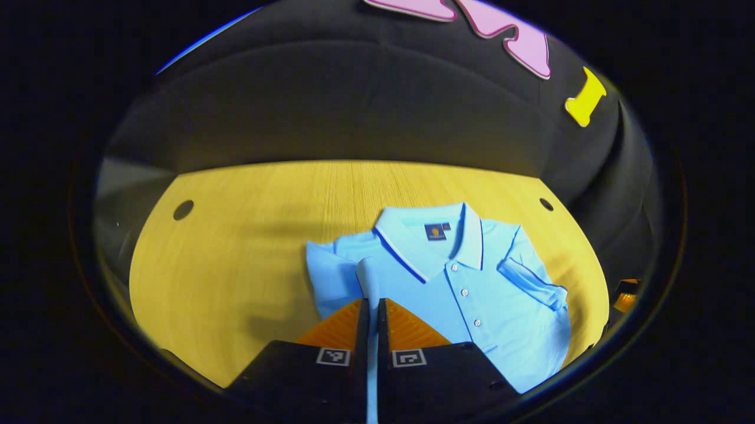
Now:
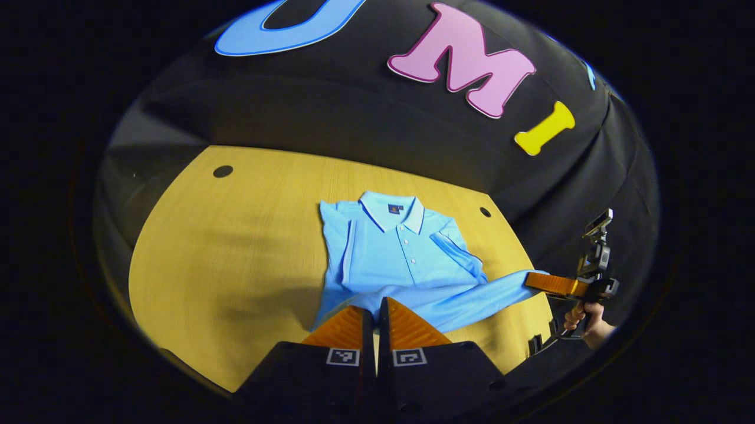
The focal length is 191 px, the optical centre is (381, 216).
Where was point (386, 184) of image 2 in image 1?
[414, 187]
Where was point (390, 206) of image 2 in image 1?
[429, 227]
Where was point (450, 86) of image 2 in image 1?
[480, 30]
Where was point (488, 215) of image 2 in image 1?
[550, 208]
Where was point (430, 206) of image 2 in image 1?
[487, 214]
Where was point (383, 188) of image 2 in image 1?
[411, 195]
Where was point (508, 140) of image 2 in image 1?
[559, 109]
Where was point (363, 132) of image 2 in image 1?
[357, 110]
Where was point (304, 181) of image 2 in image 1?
[282, 205]
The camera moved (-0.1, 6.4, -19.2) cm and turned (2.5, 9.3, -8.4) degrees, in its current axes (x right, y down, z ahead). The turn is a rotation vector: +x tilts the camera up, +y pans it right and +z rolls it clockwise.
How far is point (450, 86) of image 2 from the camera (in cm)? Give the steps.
In image 1: (480, 30)
Lens distortion: too large to triangulate
Depth ~ 29.4 cm
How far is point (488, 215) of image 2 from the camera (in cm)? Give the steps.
In image 1: (550, 208)
Lens distortion: too large to triangulate
Depth ~ 65.5 cm
